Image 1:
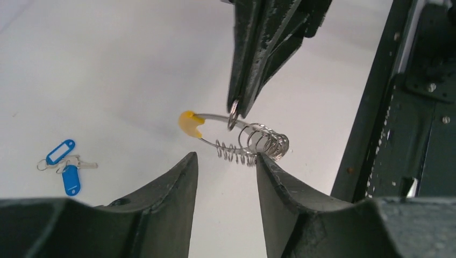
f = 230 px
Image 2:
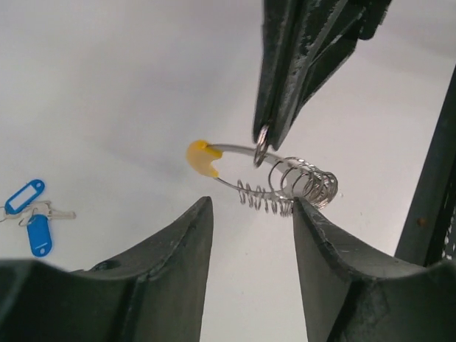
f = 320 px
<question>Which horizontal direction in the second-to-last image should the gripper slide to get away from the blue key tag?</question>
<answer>right</answer>
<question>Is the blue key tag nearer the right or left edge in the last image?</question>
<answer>left</answer>
